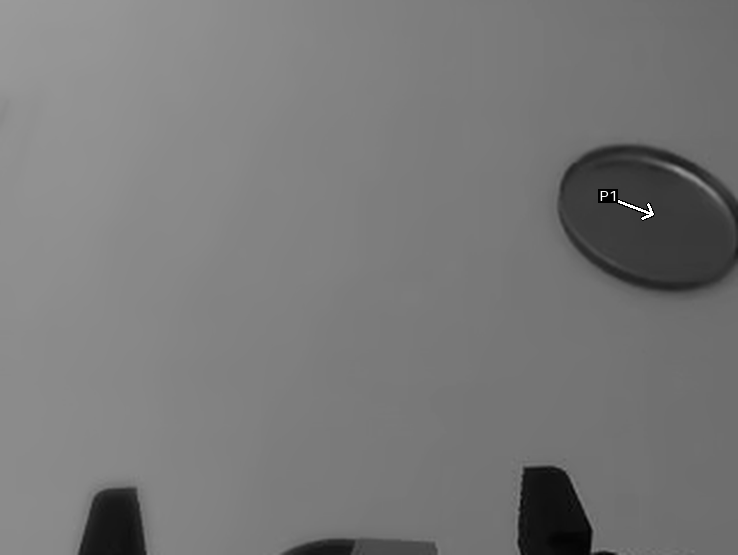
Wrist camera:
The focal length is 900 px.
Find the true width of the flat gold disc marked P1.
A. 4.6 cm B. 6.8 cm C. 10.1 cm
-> B
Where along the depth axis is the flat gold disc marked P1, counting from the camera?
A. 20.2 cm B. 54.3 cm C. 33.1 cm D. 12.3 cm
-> C
